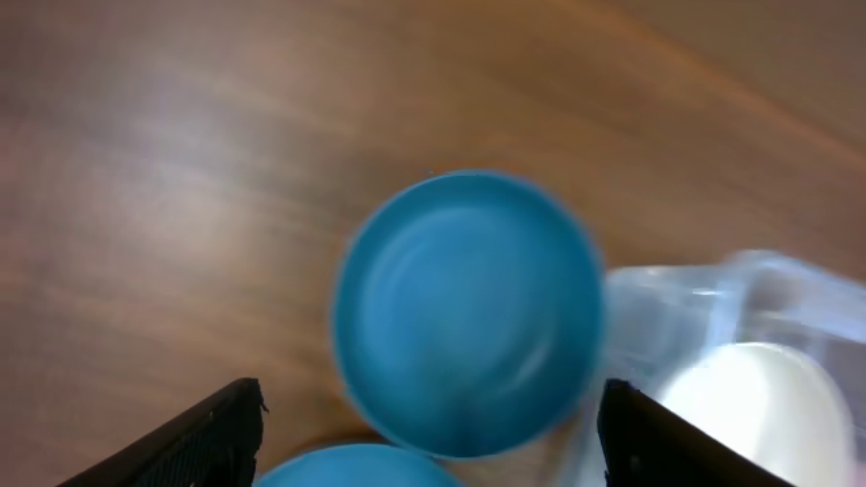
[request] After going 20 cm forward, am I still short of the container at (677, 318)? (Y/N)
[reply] Y
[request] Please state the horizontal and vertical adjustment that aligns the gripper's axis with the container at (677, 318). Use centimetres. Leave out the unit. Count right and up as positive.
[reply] 21.7, -16.0
